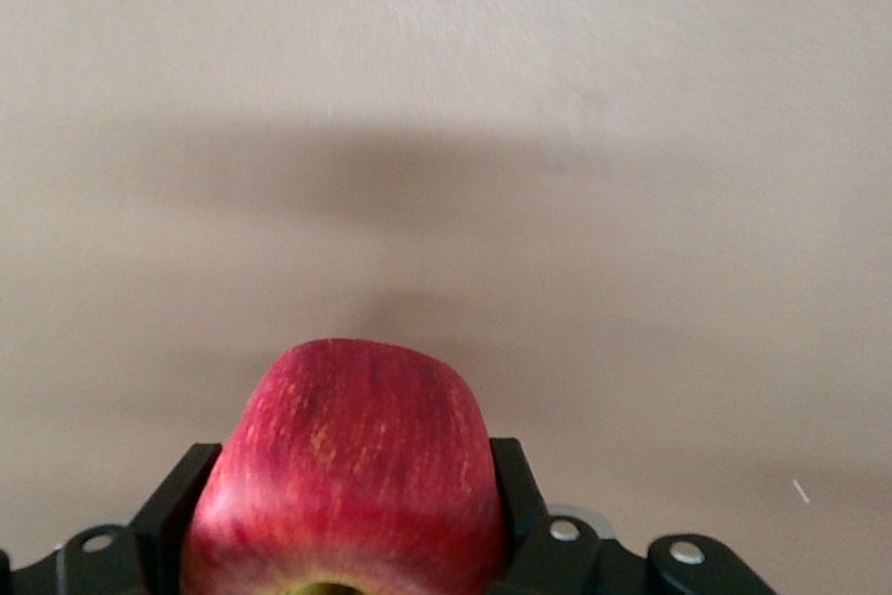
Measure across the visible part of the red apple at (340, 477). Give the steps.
Actual span: about 5.5 cm
Edge pixels: (211, 477), (495, 477)
Span in the image = 495 - 211 = 284 px
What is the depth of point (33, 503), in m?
0.259
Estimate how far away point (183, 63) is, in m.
0.216
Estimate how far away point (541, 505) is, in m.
0.123
